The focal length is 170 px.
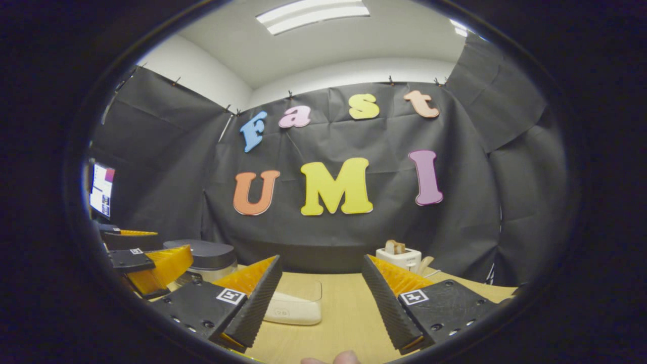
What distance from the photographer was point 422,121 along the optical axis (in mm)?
754

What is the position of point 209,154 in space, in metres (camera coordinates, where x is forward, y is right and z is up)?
(1.067, -0.880, 0.378)

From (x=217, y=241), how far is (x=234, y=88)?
94.84 inches

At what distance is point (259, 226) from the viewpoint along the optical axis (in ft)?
2.823

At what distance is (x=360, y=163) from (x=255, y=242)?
740mm

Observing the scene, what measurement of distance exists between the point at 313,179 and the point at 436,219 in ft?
2.216

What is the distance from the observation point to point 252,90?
2.134 meters

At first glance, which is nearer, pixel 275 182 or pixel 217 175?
pixel 275 182

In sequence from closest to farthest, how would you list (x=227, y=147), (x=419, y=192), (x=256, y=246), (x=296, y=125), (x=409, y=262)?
(x=409, y=262)
(x=419, y=192)
(x=256, y=246)
(x=296, y=125)
(x=227, y=147)

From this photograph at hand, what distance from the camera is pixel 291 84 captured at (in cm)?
191.8

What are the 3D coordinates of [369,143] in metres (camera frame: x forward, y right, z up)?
(0.831, 0.267, 0.325)

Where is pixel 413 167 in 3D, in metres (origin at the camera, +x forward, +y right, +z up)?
(0.714, 0.455, 0.163)

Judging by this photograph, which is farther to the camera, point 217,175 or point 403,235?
point 217,175

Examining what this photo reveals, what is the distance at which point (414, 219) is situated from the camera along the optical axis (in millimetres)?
683

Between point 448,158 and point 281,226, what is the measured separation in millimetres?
988

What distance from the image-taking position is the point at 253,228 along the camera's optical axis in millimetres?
864

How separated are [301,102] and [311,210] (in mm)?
923

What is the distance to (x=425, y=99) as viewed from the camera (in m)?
0.769

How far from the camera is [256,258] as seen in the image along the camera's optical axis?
0.842 meters

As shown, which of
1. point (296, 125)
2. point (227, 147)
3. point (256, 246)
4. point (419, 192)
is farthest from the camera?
point (227, 147)

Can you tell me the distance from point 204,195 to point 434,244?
148.9cm

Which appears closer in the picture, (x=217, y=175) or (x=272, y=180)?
(x=272, y=180)

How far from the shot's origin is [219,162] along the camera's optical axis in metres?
1.077
